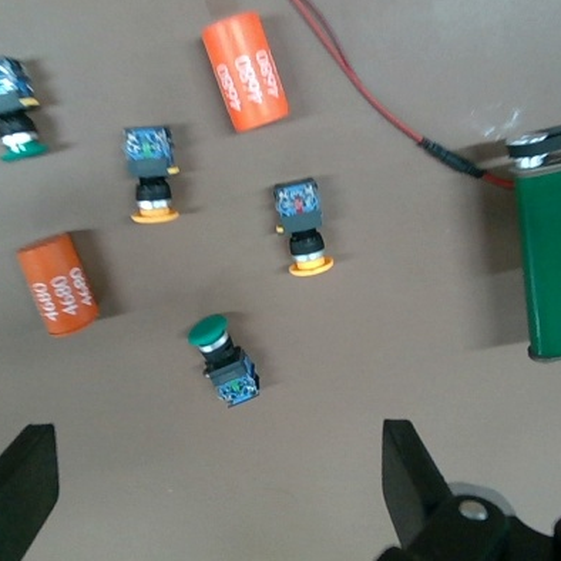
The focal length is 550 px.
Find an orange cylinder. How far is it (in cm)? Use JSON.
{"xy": [235, 42], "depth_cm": 40.4}
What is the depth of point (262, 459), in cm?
54.3
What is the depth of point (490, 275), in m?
0.49
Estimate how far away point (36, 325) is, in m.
0.51
